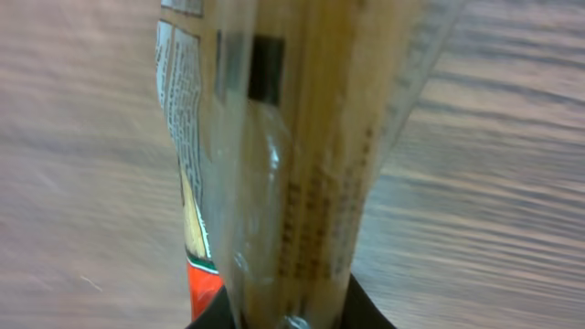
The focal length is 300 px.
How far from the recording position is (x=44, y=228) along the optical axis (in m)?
0.146

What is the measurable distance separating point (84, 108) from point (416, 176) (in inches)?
5.01

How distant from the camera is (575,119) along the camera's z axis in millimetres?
92

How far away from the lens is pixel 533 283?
12.3 centimetres

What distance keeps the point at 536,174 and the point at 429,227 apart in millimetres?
40

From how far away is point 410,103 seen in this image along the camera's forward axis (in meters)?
0.096

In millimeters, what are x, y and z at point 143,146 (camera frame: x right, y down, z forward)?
(-58, -7, 117)

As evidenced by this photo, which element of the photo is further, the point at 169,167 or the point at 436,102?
the point at 169,167

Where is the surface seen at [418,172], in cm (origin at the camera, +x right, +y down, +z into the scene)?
(4.6, 0.3, 10.7)

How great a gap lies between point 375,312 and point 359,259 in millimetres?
71

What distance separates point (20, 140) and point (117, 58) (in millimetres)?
63

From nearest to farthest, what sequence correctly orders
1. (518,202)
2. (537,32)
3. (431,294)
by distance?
1. (537,32)
2. (518,202)
3. (431,294)

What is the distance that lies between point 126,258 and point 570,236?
0.634ft

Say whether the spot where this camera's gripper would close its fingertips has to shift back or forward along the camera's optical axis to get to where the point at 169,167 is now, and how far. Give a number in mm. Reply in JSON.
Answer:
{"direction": "forward", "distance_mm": 25}

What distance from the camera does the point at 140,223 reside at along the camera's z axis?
0.136 metres

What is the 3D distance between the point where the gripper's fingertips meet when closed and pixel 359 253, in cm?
4.5

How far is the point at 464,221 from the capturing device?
0.114m

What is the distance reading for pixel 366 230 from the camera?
12.2cm

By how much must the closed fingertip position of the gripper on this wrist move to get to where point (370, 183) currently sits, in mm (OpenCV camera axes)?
(31, -27, 17)

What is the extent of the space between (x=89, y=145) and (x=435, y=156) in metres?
0.134

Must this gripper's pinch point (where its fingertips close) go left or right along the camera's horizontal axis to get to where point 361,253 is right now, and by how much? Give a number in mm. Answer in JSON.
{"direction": "right", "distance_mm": 31}

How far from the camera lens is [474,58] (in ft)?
0.288

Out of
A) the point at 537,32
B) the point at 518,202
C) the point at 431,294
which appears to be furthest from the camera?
the point at 431,294

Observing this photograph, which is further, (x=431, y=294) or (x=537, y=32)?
(x=431, y=294)

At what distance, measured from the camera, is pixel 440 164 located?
0.343ft

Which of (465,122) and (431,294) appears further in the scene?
(431,294)

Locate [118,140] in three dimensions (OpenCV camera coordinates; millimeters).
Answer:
(-68, -9, 117)
